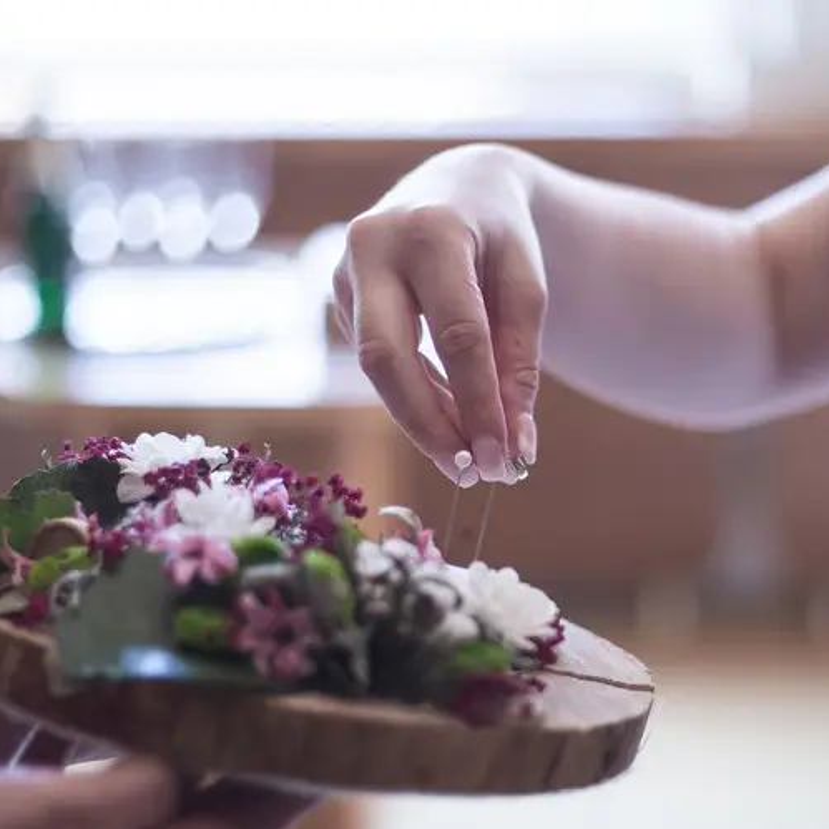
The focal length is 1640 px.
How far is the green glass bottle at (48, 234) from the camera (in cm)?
255.7
